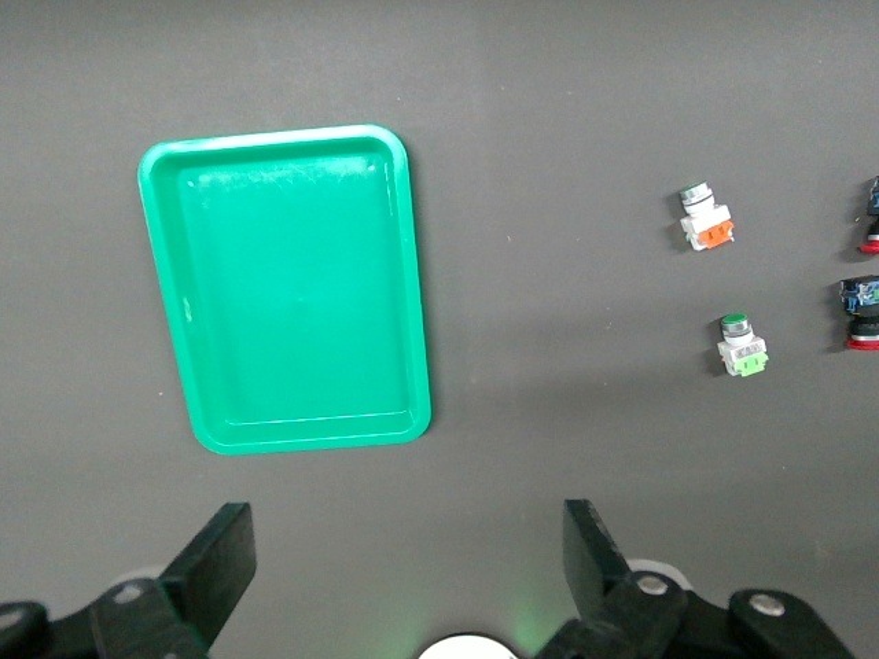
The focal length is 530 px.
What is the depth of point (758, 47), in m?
0.508
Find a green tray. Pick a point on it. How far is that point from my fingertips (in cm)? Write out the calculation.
Where the fingertips would meet: at (410, 536), depth: about 16.4 cm
Green tray: at (282, 232), depth: about 55.6 cm
Ahead = object depth - fingertip depth = 55.6 - 16.4 = 39.2 cm
Right of the fingertips: about -15.9 cm
Down from the fingertips: about -17.0 cm
Straight-line distance = sqrt(ahead^2 + right^2 + down^2) = sqrt(39.2^2 + (-15.9)^2 + (-17.0)^2) = 45.6 cm
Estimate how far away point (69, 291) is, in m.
0.574
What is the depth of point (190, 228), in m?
0.555
